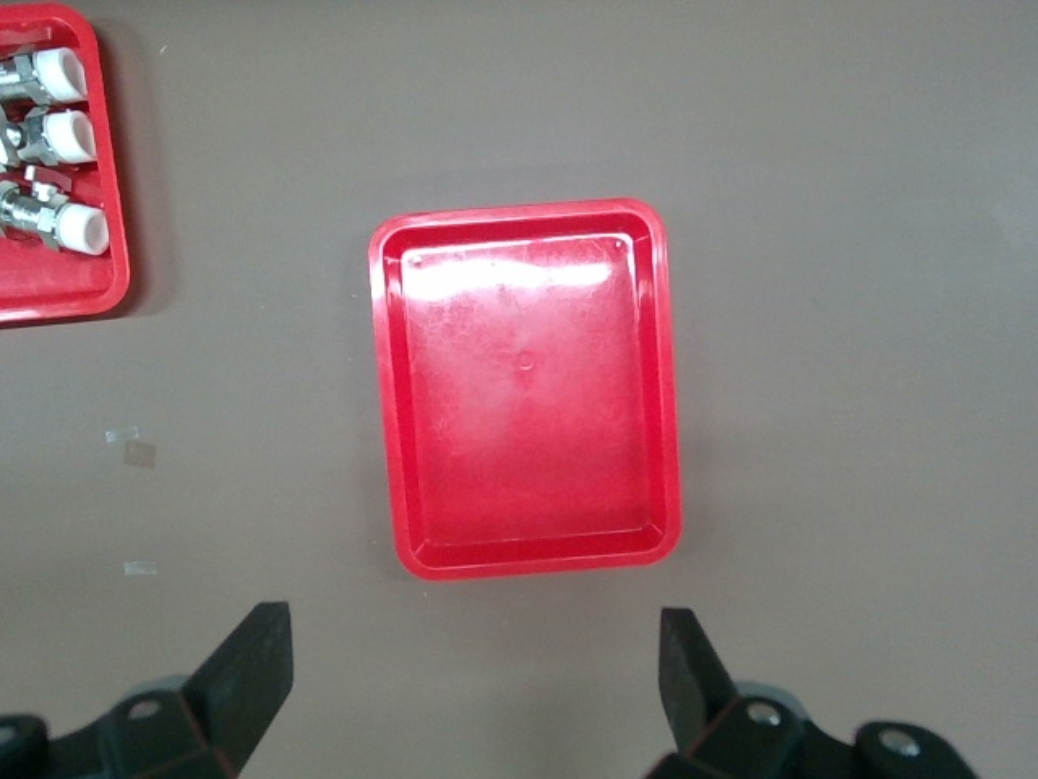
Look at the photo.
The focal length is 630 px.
Q: i wonder if the plain red tray at pixel (524, 336) is wider than 10 cm
A: yes
